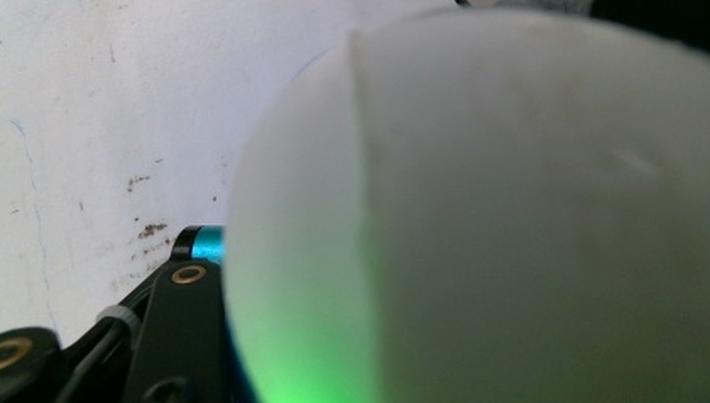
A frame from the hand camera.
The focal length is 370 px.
the surface at (171, 17) z distance from camera - 26 cm
3D dist the surface at (176, 153) to the surface at (0, 220) - 11 cm
the surface at (0, 220) camera depth - 21 cm
distance camera to the surface at (176, 153) - 23 cm
real distance the surface at (93, 56) to the surface at (38, 75) - 4 cm
